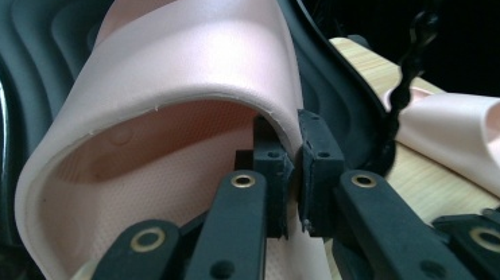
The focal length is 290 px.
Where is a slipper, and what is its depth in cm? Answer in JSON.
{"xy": [461, 128], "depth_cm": 32.3}
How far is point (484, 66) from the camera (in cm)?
120.0
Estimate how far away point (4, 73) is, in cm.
20.0
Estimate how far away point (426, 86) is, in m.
0.495
